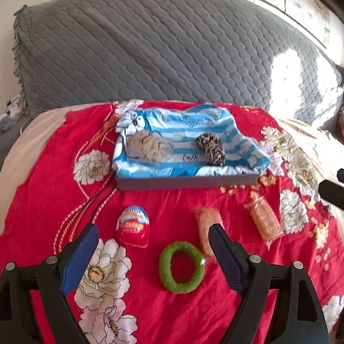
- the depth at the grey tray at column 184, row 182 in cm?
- 31.2 cm
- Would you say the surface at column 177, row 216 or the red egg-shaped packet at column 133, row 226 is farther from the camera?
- the surface at column 177, row 216
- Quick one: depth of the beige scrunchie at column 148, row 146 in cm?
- 33.3 cm
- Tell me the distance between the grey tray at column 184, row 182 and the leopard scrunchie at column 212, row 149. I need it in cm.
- 9.9 cm
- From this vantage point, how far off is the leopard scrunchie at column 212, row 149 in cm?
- 34.5 cm
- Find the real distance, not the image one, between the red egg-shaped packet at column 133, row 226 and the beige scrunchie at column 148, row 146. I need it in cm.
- 17.1 cm
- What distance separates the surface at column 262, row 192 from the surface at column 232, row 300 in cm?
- 23.5 cm
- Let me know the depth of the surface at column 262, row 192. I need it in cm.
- 32.7 cm
